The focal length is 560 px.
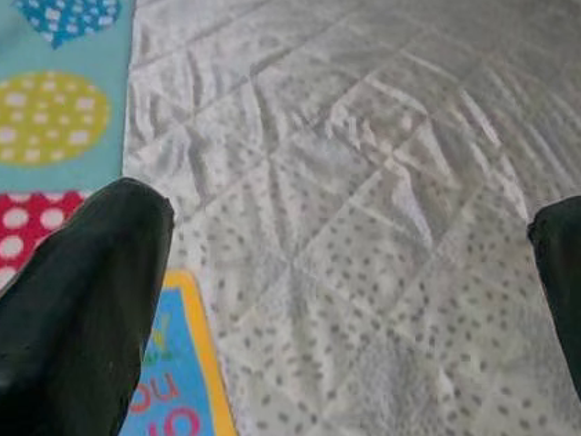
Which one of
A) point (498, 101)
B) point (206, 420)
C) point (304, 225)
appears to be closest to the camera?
point (206, 420)

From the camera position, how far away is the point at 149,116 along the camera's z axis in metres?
0.573

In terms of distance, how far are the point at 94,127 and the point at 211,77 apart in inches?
5.99

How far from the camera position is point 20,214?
46.6 centimetres

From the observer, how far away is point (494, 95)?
711 mm

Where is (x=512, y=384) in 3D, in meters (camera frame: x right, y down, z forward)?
(0.178, 0.132, 0.445)

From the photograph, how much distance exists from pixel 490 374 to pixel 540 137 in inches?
13.62

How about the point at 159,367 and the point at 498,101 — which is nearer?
the point at 159,367

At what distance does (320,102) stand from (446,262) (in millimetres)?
240

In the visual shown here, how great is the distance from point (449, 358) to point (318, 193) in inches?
7.63

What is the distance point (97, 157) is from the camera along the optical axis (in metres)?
0.520

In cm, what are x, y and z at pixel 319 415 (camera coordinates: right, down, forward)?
(2.1, 14.2, 40.5)

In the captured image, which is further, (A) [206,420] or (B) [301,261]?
(B) [301,261]

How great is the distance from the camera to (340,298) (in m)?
0.472

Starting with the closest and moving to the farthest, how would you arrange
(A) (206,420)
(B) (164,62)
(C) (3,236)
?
(A) (206,420) < (C) (3,236) < (B) (164,62)

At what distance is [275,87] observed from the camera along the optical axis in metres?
0.643

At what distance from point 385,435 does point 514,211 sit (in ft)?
0.942

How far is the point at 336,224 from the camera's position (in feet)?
1.718

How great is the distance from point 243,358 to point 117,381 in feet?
1.162

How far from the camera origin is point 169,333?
419 mm

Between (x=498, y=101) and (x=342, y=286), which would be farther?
(x=498, y=101)

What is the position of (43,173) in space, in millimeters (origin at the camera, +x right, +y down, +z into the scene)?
(-218, -40, 498)

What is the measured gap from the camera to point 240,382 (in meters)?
0.412
